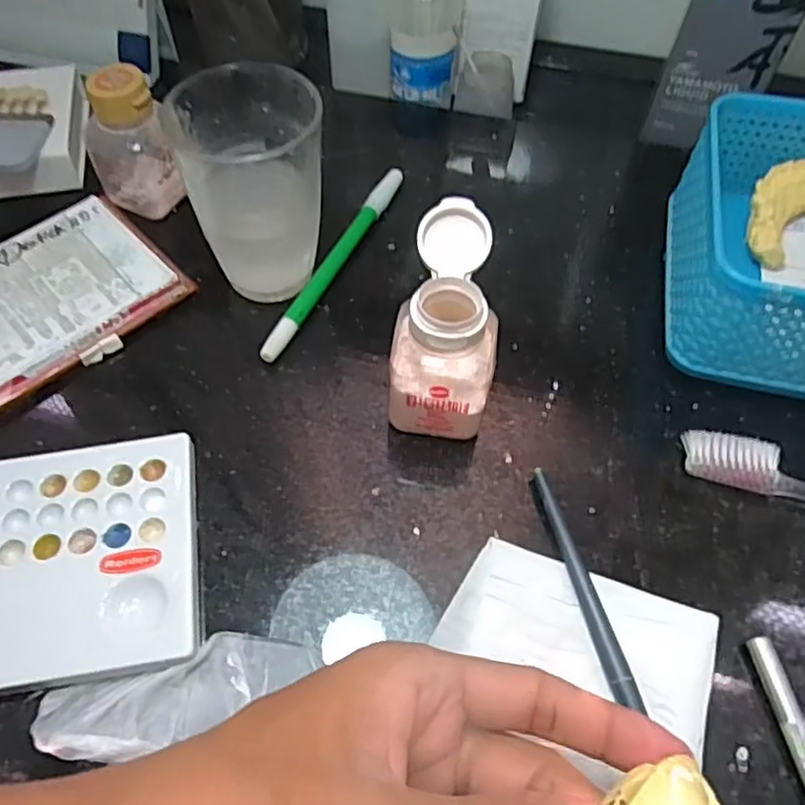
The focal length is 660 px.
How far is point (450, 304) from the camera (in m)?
0.26
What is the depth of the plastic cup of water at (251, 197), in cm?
31.4
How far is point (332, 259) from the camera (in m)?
0.34
